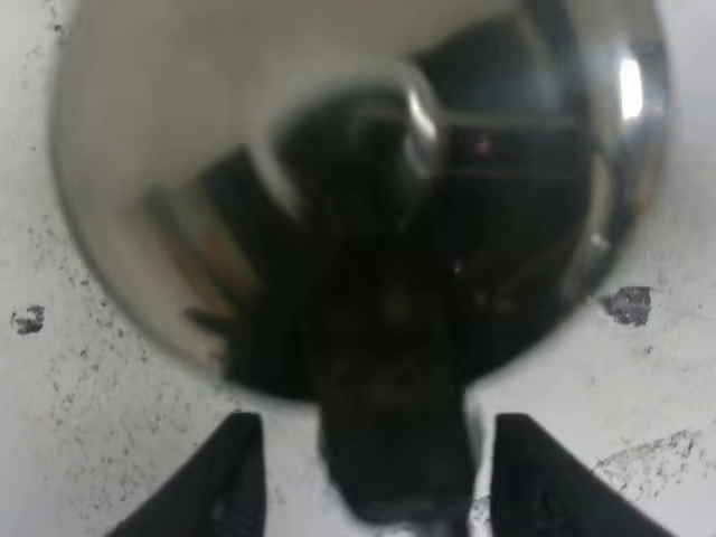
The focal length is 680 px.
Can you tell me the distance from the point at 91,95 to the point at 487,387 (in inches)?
4.80

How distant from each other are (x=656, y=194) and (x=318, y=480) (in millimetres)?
110

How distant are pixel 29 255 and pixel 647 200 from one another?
0.508 ft

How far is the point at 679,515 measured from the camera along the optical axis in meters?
0.172

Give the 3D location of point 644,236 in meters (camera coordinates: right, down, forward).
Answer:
(0.070, -0.007, 0.166)

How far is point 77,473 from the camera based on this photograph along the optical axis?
181mm

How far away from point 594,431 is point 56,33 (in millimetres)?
166

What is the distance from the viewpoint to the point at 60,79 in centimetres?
17.1

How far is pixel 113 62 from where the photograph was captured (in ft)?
0.546

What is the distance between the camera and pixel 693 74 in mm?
162

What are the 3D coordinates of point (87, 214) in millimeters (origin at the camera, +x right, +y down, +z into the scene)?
(-67, -13, 171)

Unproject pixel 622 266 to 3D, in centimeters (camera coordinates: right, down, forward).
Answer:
(6.5, 0.1, 16.7)

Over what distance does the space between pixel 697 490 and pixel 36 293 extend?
175 millimetres

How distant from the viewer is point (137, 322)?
0.577 feet

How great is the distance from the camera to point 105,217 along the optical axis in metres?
0.169

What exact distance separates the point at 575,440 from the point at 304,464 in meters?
0.069

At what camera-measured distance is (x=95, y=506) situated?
182 millimetres

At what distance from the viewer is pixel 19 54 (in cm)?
17.1
